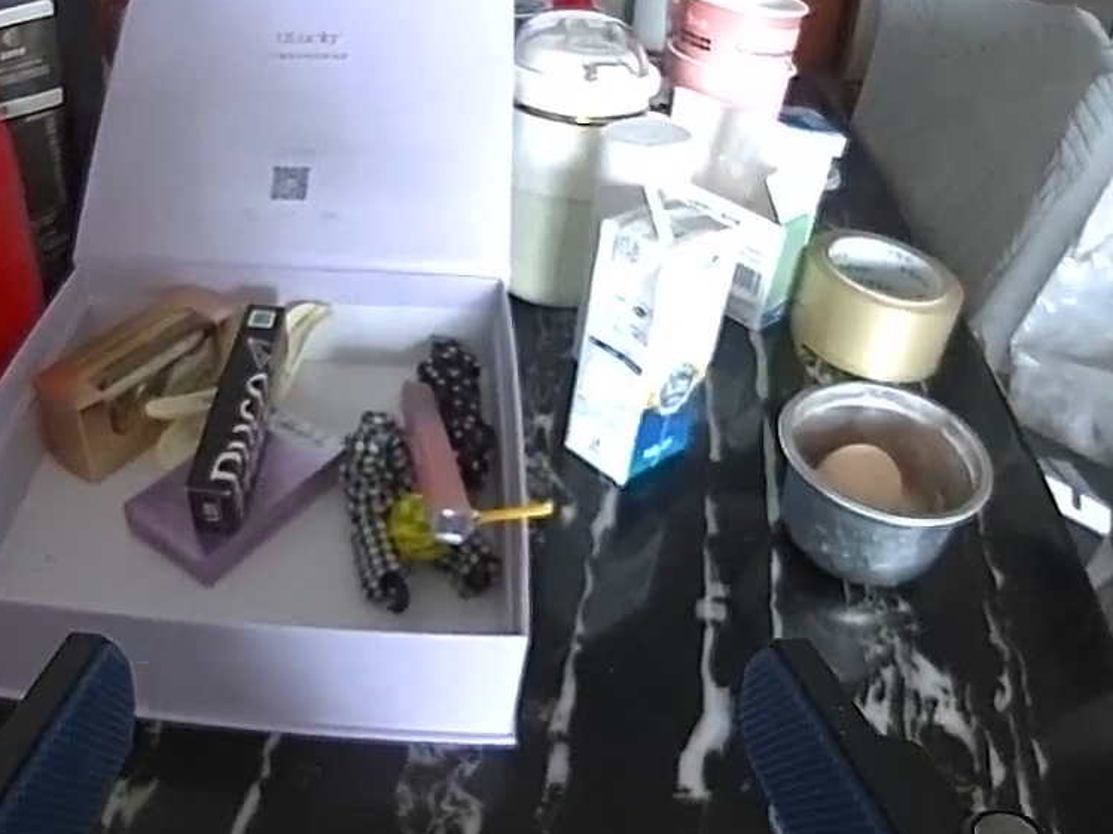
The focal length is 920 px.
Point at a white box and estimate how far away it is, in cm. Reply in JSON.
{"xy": [661, 266], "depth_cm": 35.0}
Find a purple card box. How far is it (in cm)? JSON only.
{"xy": [296, 474], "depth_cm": 38.3}
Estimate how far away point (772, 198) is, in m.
0.490
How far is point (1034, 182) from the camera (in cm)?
53.7
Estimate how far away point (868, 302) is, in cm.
47.4
